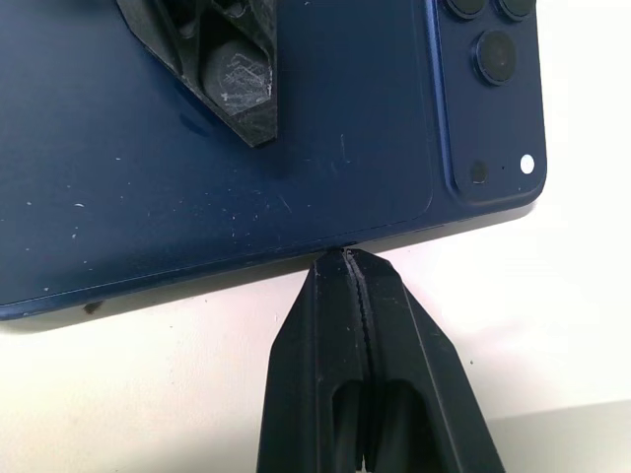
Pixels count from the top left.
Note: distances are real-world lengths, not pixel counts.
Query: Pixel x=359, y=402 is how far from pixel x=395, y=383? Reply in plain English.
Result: Looks like 0.006 m.
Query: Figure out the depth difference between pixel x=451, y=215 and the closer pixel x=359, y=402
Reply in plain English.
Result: Around 0.057 m deeper.
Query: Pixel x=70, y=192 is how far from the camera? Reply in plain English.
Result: Close to 0.079 m.
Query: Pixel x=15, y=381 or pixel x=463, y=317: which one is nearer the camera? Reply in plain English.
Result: The nearer one is pixel x=15, y=381.
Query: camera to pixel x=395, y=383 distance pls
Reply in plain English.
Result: It's roughly 0.057 m from the lens.
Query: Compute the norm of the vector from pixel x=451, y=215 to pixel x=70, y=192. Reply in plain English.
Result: Looks like 0.097 m.
